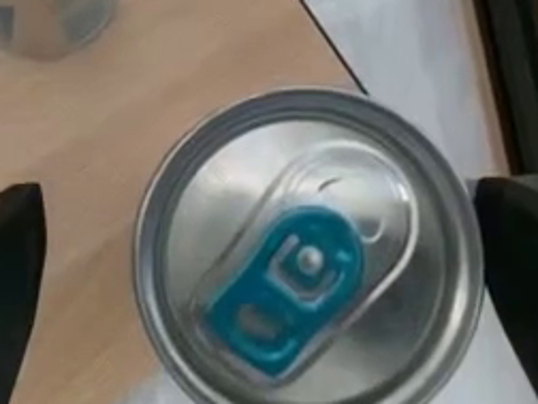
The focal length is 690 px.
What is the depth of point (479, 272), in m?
0.101
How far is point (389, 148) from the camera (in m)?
0.104
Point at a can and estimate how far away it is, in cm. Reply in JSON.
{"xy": [308, 238], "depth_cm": 9.9}
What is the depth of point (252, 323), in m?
0.099
